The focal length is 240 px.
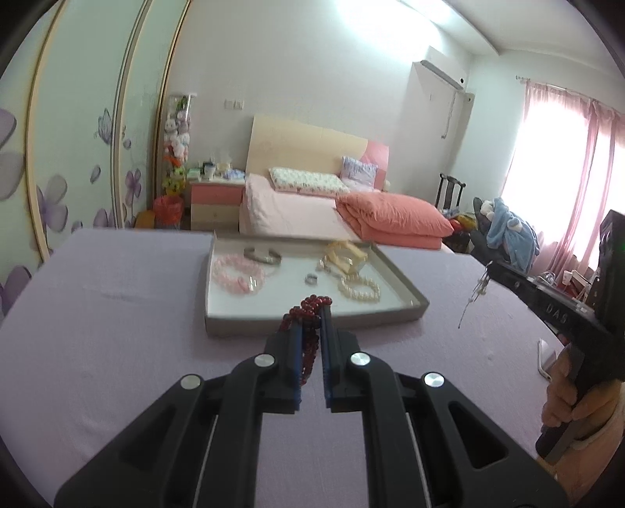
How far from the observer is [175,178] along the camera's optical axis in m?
1.732

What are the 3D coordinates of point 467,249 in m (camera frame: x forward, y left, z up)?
(2.296, -1.760, 0.068)

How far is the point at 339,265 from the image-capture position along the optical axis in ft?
1.478

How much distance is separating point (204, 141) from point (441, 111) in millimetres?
2840

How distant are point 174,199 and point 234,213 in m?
0.555

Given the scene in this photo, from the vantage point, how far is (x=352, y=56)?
5.873 feet

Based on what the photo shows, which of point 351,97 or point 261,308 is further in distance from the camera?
point 351,97

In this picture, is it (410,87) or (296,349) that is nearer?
(296,349)

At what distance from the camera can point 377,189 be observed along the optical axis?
8.245ft

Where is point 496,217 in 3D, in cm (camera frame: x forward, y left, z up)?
(167.0, -166.6, 34.2)

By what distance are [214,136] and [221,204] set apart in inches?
26.40

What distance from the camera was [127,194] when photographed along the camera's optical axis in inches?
48.99

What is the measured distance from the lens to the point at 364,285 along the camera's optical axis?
0.419m

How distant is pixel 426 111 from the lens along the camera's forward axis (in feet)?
7.643

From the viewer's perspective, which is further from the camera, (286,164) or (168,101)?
(286,164)

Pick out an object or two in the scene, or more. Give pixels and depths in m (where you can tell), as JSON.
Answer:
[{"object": "pink bead bracelet", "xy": [238, 274]}, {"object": "dark red bead necklace", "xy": [309, 340]}, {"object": "lilac cloth", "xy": [98, 332]}, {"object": "pearl bracelet", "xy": [359, 289]}, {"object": "folded salmon quilt", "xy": [391, 219], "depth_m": 1.330}, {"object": "silver bangle", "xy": [263, 256]}]

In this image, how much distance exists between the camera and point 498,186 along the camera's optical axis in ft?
6.969

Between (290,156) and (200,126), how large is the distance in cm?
89.5
